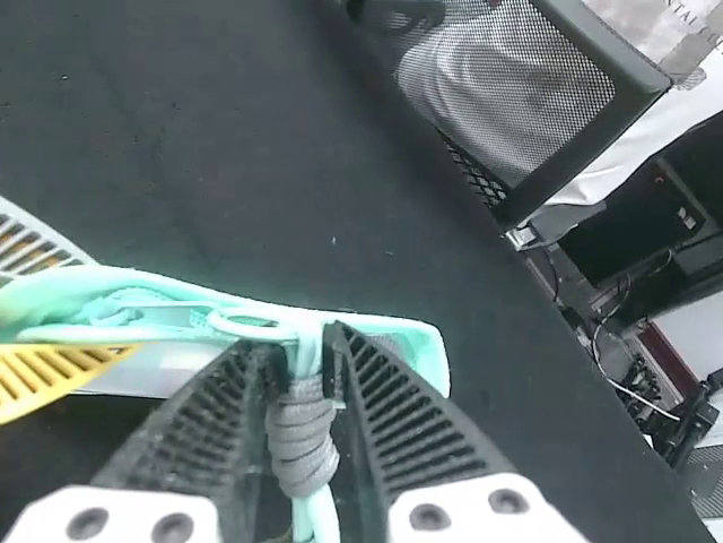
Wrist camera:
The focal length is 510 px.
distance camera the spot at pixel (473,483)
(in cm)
8.1 centimeters.
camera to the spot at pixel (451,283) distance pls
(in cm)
45.7 centimeters.
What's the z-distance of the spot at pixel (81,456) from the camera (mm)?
287 millimeters.
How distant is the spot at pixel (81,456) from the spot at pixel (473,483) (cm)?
27.7 centimeters.
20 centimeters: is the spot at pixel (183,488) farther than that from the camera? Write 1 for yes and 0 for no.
0
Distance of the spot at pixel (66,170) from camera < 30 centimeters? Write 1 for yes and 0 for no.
0
